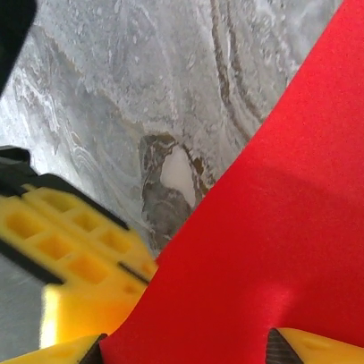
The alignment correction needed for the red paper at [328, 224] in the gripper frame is 0.031 m to the right and 0.036 m up.
